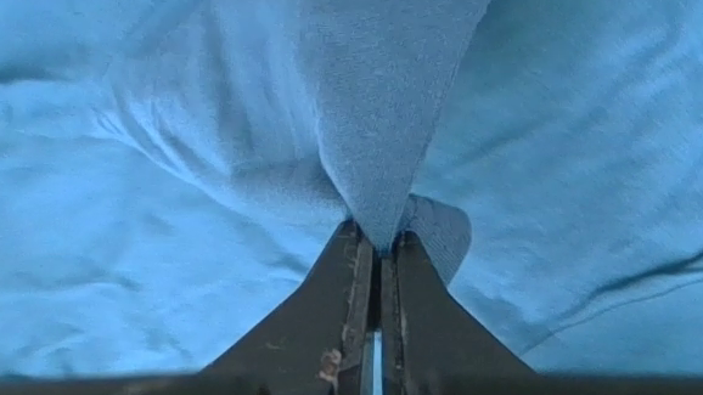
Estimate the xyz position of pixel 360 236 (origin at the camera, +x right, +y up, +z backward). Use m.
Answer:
(0.002, -0.006, -0.135)

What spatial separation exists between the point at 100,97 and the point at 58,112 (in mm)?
26

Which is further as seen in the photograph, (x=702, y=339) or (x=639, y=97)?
(x=702, y=339)

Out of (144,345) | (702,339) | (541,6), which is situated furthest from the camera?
(144,345)

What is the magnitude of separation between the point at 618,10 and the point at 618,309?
12.1cm

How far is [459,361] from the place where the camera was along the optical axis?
8.4 cm

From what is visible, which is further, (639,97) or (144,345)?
(144,345)

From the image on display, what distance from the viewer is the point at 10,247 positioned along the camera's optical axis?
39.1 centimetres

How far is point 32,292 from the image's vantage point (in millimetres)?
405

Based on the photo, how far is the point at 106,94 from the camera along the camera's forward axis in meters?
0.32

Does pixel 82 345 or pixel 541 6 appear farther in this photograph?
pixel 82 345

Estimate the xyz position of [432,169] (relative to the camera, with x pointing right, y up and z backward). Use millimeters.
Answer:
(31, 11, -293)

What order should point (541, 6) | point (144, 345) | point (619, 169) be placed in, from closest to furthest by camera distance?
point (541, 6)
point (619, 169)
point (144, 345)

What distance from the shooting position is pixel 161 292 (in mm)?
376

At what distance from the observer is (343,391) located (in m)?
0.07

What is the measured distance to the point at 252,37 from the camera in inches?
10.66

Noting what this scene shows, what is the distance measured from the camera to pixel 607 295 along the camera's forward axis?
0.979 ft

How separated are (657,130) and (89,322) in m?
0.29

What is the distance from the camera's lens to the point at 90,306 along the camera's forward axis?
15.66 inches

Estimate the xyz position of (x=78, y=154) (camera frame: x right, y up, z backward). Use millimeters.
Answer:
(-118, 19, -344)

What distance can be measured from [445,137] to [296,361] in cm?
20.8

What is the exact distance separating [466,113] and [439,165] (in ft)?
0.08

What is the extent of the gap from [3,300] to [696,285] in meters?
0.33
